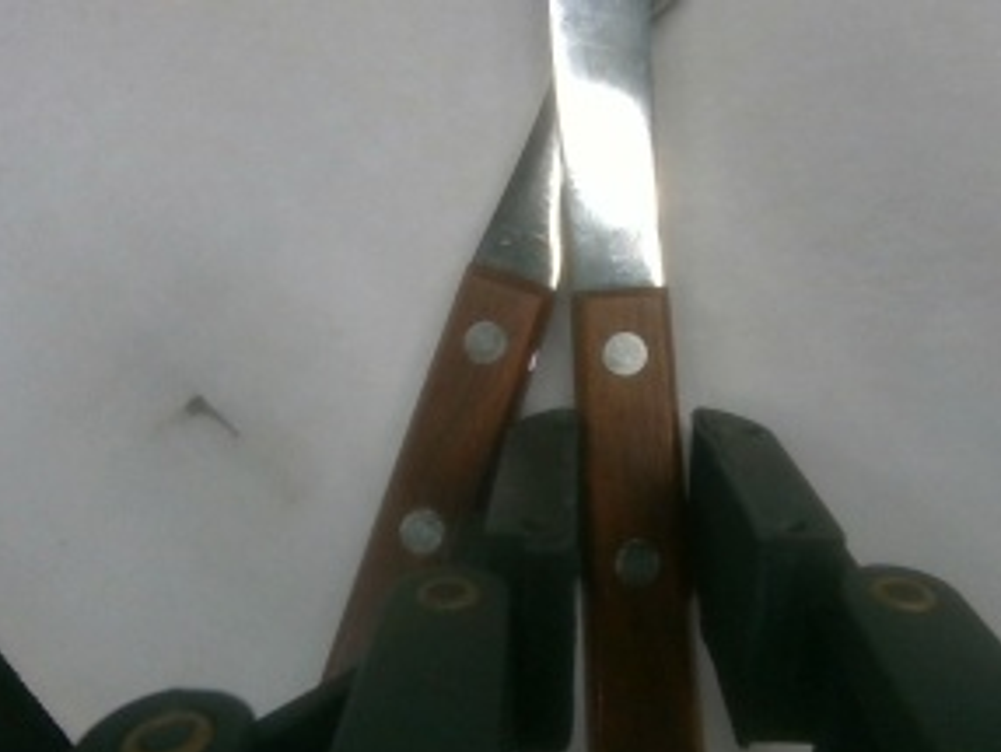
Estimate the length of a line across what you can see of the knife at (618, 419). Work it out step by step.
Actual size: about 1.1 cm
Edges: (581, 422), (675, 415)
Size in pixels = sqrt((675 - 581)^2 + (422 - 415)^2) = 94 px
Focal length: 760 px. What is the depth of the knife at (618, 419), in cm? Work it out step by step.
Depth = focal length * actual size / size in pixels = 760 * 1.1 / 94 = 8.9 cm
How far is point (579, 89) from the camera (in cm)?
9.1
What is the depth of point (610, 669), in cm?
8.3
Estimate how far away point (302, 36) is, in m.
0.117
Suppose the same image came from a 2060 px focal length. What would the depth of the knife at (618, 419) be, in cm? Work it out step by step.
Depth = focal length * actual size / size in pixels = 2060 * 1.1 / 94 = 24.1 cm
